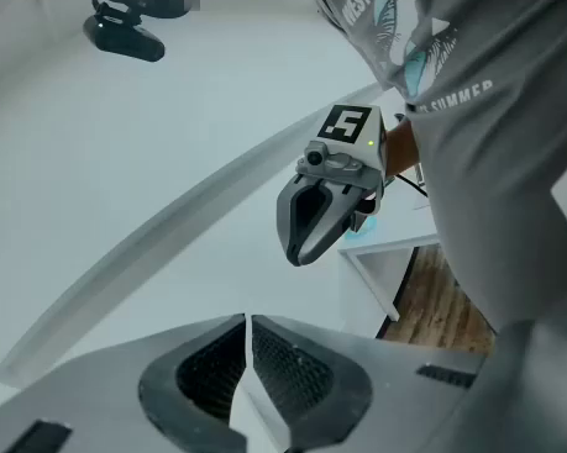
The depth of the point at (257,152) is 33.3in.
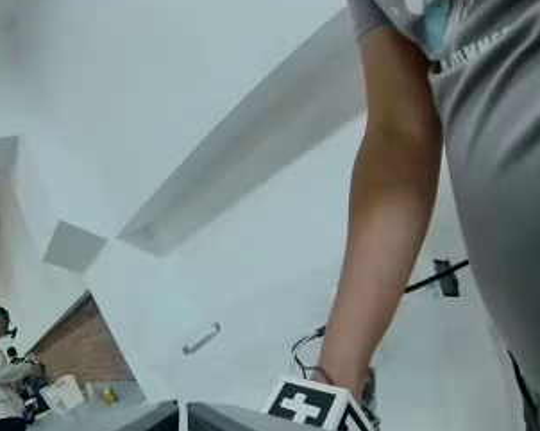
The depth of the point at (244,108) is 25.3in.
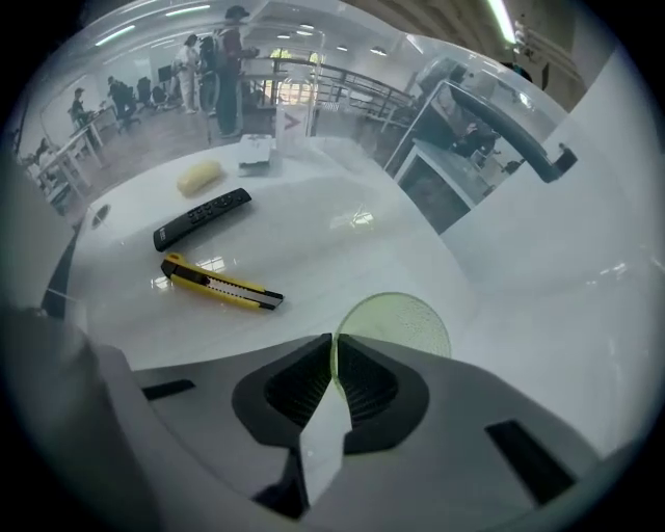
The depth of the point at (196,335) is 7.6in.
